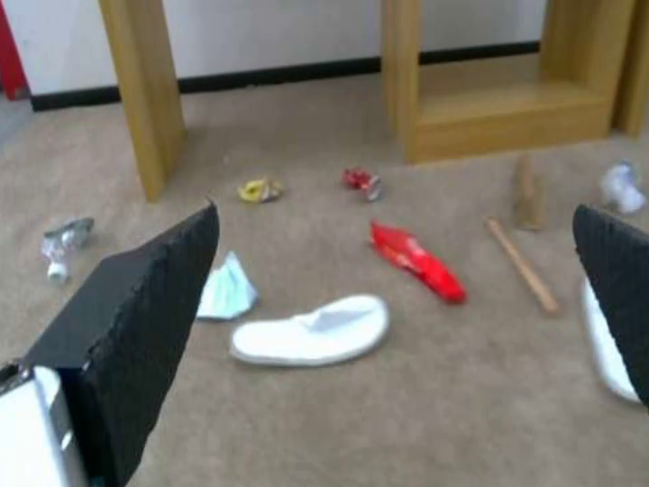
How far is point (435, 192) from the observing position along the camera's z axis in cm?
103.3

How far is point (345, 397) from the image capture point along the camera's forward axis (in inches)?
26.19

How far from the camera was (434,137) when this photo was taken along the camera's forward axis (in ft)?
3.633

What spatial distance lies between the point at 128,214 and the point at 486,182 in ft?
2.907

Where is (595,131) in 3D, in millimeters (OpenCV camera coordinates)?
(759, -236, 1129)

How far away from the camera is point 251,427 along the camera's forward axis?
646 millimetres

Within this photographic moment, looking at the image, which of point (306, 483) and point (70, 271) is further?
point (70, 271)

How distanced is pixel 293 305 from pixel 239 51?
104.6 cm

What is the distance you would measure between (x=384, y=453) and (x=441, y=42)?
138.6cm

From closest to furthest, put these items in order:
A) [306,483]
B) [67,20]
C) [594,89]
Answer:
[306,483] < [594,89] < [67,20]

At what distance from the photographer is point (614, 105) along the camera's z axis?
1.179m

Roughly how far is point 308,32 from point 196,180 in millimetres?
694

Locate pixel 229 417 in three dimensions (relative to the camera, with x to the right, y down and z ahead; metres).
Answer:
(-0.140, 0.194, 0.665)

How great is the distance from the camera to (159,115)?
1.199 meters

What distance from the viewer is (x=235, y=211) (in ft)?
3.471

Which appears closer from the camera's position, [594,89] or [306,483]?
[306,483]

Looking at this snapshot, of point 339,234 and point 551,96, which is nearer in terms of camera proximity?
point 339,234

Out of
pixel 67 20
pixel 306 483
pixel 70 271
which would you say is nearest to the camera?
pixel 306 483

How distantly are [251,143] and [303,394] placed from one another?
2.540ft

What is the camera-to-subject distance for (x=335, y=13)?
5.207ft

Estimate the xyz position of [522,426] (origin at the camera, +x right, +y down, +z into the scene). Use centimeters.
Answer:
(28.2, 19.5, 59.5)

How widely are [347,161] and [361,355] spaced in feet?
1.828

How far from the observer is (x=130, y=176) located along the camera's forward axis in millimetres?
1231
